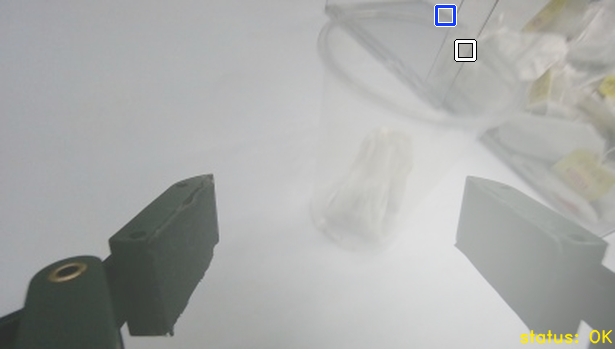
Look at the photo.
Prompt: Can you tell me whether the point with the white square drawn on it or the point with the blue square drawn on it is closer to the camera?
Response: point with the white square drawn on it

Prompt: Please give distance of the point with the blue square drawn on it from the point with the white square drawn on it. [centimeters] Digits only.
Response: 31.3

